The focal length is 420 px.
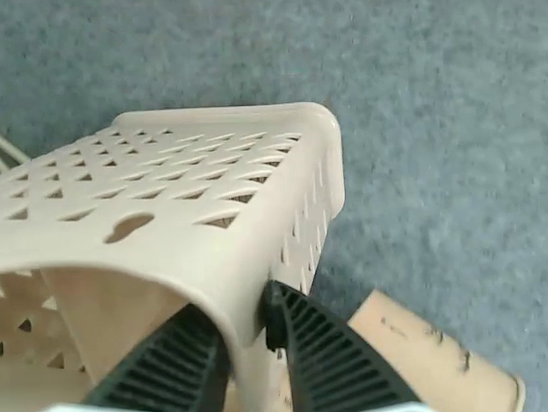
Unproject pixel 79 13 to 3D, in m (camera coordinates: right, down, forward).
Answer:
(-0.149, -0.147, 0.330)

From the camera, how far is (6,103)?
318 millimetres

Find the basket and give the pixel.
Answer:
(185, 180)

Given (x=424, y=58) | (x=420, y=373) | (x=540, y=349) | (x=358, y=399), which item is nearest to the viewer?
(x=358, y=399)

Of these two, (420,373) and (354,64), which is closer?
(420,373)

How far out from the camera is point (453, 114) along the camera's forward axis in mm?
293

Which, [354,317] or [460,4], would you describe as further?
[460,4]

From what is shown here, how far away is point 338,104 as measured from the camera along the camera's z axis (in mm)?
300

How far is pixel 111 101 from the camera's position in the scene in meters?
0.31

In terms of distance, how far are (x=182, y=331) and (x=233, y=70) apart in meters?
0.25

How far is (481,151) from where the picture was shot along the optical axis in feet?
0.94

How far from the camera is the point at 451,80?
298mm

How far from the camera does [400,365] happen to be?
0.21 meters

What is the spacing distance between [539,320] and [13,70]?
0.41 m

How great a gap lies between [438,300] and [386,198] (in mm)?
73

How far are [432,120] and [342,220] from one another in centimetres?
9.6

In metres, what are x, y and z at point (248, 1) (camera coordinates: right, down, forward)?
(-0.019, -0.155, 0.323)

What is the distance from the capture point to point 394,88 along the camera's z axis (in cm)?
30.0
